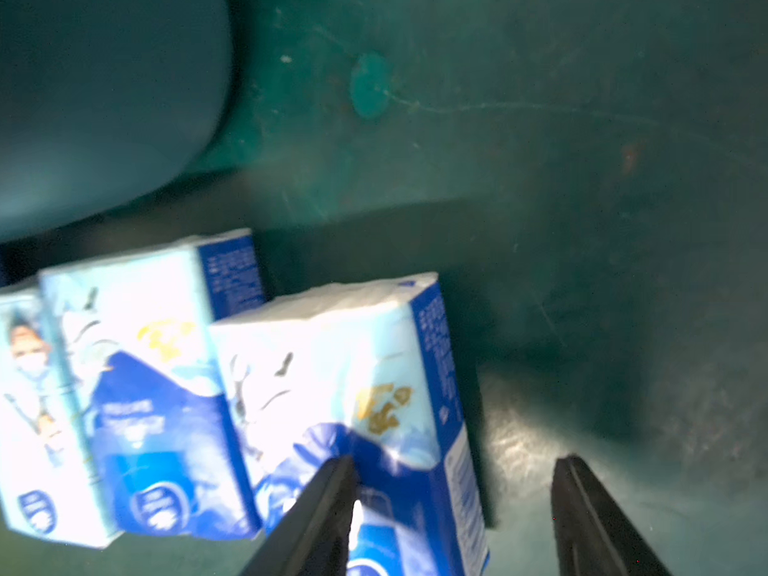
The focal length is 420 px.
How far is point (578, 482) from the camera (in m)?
0.083
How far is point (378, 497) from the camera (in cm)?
9.0
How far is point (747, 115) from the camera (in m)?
0.088
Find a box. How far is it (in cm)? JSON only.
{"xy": [133, 307], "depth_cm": 10.5}
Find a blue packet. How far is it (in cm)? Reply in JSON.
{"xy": [13, 375], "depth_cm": 12.2}
